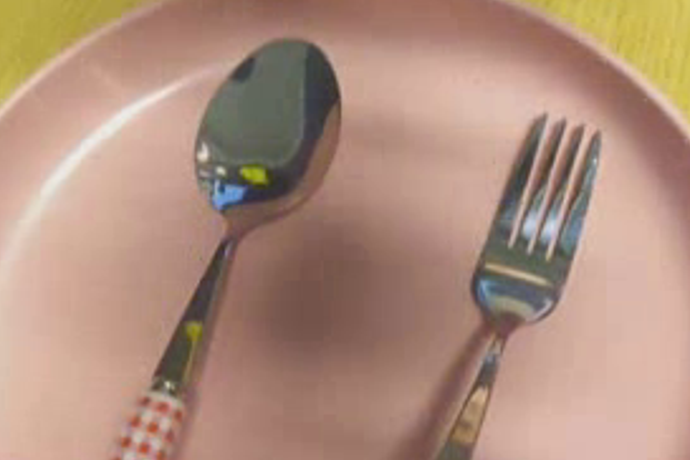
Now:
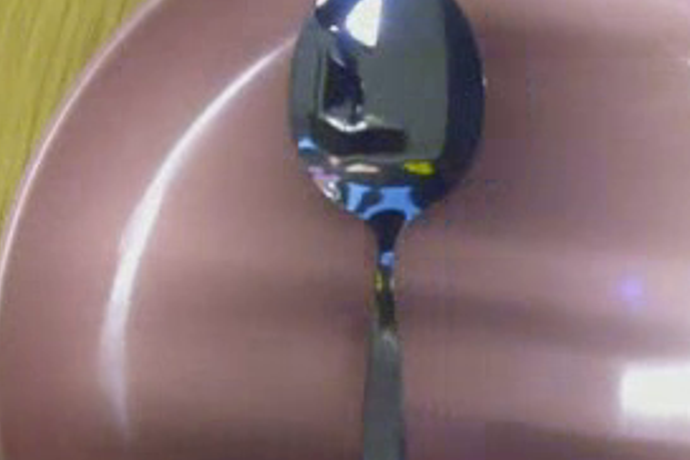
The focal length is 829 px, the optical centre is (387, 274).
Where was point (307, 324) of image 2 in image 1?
[129, 328]
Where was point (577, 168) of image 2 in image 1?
[352, 228]
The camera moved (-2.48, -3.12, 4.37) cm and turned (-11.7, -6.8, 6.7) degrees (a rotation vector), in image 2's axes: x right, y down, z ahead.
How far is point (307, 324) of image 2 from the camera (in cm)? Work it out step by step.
Match in image 1: (129, 328)
Lens distortion: too large to triangulate
Estimated depth ≈ 16.1 cm
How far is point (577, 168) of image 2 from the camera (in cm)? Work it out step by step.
Match in image 1: (352, 228)
Lens distortion: too large to triangulate
Estimated depth ≈ 15.3 cm
